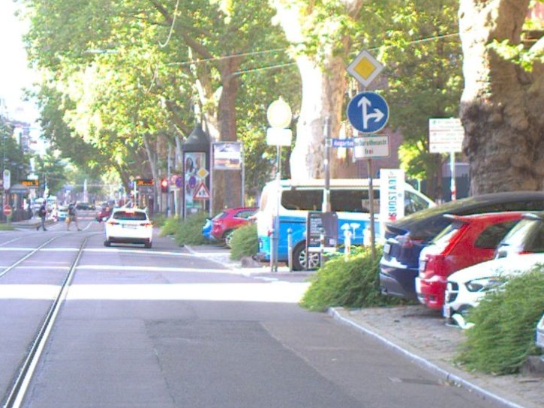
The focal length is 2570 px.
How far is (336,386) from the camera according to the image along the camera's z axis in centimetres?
2252

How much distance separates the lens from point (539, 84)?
37.2 metres

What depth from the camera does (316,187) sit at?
189ft

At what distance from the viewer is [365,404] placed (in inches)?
806

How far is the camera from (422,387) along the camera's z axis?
22.8m

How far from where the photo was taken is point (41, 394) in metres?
20.8

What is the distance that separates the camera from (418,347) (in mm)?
28406

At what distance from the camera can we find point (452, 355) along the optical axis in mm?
26631
